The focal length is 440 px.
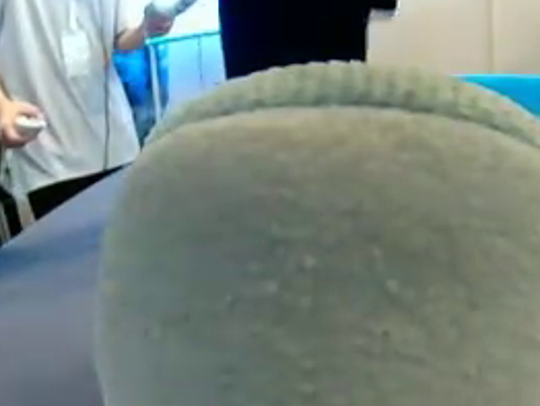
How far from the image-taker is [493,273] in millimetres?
43

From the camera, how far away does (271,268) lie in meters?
0.045

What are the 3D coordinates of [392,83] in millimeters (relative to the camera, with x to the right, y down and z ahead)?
(15, -16, 52)

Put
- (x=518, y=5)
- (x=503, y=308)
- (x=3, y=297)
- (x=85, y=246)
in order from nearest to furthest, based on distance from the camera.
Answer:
1. (x=503, y=308)
2. (x=3, y=297)
3. (x=85, y=246)
4. (x=518, y=5)

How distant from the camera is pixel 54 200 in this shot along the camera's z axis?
2.940 ft

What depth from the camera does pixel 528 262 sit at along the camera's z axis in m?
0.043

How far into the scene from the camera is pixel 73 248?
435 mm

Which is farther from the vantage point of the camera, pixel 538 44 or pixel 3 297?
pixel 538 44

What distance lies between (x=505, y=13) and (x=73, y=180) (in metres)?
1.948

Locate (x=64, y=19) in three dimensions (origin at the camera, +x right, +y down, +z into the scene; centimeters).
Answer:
(-47.9, -45.3, 87.0)

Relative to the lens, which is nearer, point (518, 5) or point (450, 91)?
point (450, 91)

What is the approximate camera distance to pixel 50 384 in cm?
20.1

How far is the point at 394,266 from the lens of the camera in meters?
0.043

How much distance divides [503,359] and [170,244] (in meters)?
0.040

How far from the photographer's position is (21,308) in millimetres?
306

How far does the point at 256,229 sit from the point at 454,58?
2.134 meters

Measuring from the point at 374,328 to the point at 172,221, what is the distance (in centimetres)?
2.6

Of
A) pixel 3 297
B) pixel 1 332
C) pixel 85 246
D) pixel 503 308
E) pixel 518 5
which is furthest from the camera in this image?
pixel 518 5

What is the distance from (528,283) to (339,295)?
0.074 ft

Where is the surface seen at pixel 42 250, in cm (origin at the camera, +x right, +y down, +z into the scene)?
(-26.1, 3.6, 44.9)

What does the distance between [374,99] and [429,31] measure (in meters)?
2.105

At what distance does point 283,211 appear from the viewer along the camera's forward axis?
0.151 ft

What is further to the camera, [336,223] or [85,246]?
[85,246]
